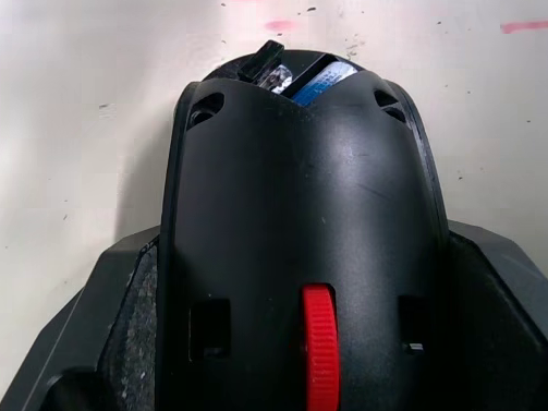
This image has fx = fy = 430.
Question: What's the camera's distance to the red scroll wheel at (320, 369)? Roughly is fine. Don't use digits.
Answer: Seven centimetres

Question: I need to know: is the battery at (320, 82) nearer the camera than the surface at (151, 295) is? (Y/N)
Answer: N

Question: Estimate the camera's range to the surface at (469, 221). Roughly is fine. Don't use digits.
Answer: Eleven centimetres

